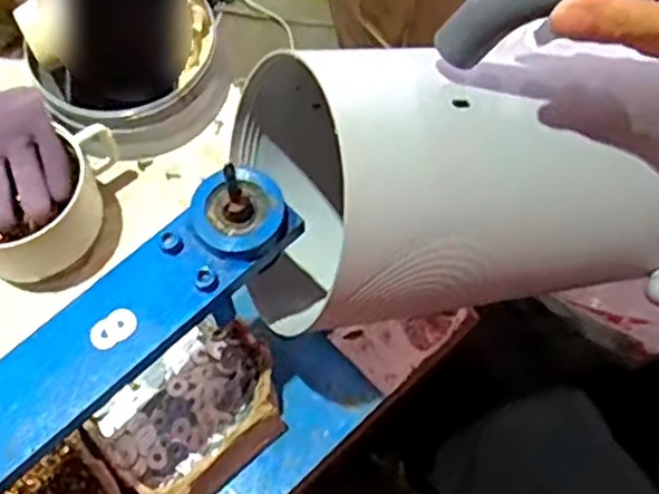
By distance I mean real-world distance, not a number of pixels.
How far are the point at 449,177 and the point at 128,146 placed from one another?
327 millimetres

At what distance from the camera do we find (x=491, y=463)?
619 mm

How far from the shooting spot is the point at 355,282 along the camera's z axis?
362 mm

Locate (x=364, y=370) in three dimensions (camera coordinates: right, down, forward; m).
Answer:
(0.025, 0.091, 0.545)

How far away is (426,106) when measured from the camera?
1.169 feet

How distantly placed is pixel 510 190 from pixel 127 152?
343mm

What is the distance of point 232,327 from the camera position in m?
0.505

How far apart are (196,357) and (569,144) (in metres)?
0.275

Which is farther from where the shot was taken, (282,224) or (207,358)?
(207,358)

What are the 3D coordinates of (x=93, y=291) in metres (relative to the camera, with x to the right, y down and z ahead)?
(-0.123, 0.023, 0.375)

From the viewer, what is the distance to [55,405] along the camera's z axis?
34.5 cm

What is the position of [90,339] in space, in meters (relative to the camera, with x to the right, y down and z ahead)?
(-0.119, 0.046, 0.361)

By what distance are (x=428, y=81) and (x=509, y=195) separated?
0.070 meters

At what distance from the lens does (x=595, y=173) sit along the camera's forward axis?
39.7cm

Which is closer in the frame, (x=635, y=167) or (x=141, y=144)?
(x=635, y=167)

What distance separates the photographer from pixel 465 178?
0.364 m

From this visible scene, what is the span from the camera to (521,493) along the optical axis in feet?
1.996

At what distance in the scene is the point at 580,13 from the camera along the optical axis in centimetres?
32.1

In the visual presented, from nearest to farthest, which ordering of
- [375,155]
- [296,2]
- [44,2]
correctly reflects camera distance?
[375,155], [44,2], [296,2]

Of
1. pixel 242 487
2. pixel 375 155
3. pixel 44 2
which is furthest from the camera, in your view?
pixel 44 2

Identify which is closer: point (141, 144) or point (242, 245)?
point (242, 245)

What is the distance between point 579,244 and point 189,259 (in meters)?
0.214

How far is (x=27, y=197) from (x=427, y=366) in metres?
0.315
